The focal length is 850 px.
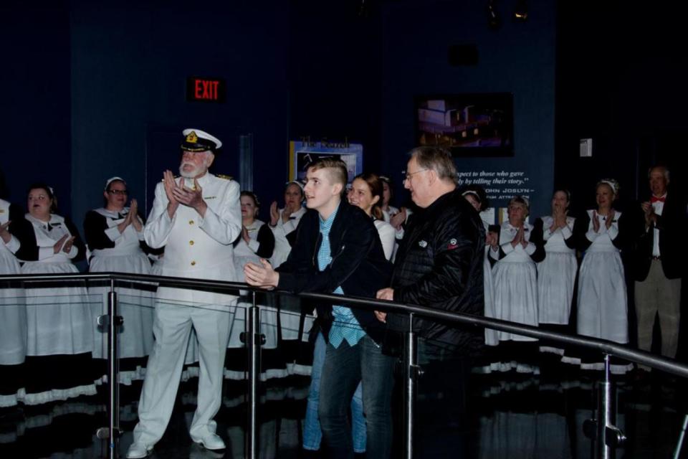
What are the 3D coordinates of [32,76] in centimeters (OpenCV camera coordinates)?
(-285, -140, 778)

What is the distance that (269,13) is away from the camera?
29.7 feet

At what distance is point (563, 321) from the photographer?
331 inches

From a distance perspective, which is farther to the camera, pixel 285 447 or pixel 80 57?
pixel 80 57

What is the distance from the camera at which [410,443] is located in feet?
11.4

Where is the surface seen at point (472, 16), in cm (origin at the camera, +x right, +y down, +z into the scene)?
(151, -251, 998)

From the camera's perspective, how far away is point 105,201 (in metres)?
7.71

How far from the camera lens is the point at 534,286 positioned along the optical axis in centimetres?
830

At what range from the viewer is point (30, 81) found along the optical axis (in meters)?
7.76

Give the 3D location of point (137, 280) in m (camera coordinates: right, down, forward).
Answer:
(-1.10, 0.27, 4.51)

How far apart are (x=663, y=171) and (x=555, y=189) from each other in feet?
6.67

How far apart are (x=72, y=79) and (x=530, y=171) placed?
5.09 m

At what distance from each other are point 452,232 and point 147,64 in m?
5.74

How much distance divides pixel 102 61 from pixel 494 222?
468 centimetres

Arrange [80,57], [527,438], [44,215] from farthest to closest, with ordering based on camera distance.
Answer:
[80,57] > [44,215] > [527,438]

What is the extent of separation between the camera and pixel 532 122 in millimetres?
9781

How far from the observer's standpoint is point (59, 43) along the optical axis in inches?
314

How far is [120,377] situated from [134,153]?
4101 millimetres

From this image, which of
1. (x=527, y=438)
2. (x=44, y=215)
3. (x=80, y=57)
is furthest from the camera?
(x=80, y=57)

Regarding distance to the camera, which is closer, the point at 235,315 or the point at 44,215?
the point at 235,315

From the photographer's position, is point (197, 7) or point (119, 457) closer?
point (119, 457)

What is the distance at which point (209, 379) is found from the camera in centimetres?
457

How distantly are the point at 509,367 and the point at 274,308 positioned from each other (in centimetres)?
191
